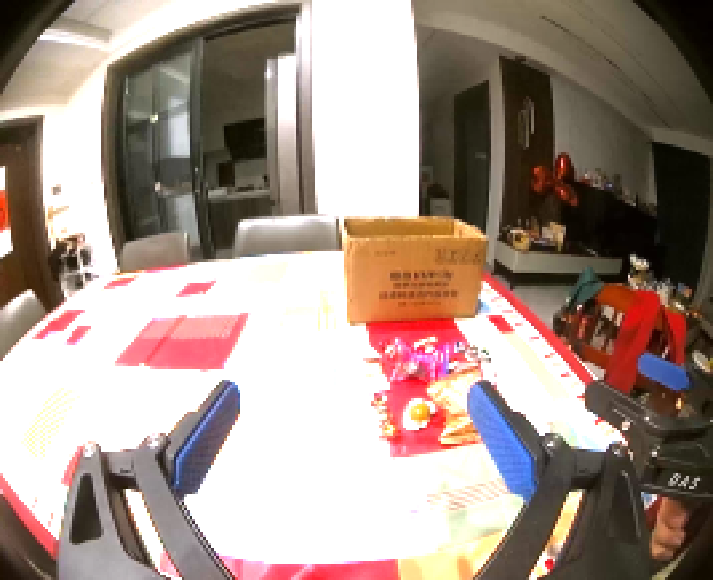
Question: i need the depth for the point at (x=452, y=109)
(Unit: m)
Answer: 2.87 m.

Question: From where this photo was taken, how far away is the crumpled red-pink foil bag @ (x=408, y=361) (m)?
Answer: 0.34 m.

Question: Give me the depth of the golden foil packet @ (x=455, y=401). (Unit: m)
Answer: 0.25 m.

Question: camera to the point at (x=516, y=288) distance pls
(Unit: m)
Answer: 2.29 m.

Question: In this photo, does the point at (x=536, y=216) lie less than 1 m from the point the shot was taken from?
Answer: No.

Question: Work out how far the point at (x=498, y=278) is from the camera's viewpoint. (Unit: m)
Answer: 2.47 m.

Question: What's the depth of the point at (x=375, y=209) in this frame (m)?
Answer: 1.52 m.

